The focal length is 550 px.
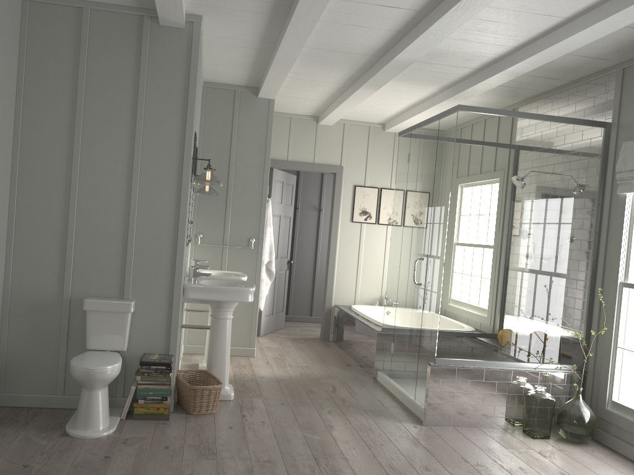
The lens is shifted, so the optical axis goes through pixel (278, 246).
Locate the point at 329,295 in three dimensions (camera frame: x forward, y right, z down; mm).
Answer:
(6838, 629, 624)

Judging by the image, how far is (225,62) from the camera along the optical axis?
4818 mm

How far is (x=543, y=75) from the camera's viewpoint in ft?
14.7

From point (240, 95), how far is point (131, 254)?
250 cm

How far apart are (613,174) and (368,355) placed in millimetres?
2651

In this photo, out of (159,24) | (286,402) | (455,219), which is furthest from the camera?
(286,402)

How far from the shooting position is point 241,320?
570cm

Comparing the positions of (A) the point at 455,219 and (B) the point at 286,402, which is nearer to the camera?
(A) the point at 455,219

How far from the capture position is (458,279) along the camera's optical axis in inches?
159

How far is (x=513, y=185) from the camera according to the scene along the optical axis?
13.3 ft

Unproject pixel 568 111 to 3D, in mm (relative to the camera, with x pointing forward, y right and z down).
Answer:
(4607, 2443, -1133)

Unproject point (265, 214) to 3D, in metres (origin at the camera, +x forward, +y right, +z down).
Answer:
(5.68, -0.13, -0.33)

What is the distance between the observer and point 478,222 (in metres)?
4.04

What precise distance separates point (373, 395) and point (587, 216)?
87.1 inches

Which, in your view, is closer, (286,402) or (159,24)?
(159,24)

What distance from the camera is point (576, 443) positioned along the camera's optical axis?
3.90m

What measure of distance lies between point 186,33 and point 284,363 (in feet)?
10.7

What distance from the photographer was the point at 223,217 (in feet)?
18.5

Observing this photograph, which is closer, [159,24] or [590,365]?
[159,24]

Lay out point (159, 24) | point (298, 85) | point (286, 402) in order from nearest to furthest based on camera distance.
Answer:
1. point (159, 24)
2. point (286, 402)
3. point (298, 85)

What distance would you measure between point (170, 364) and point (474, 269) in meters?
2.29

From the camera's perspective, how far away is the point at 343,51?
4.27 m

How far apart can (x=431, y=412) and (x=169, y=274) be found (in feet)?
7.04
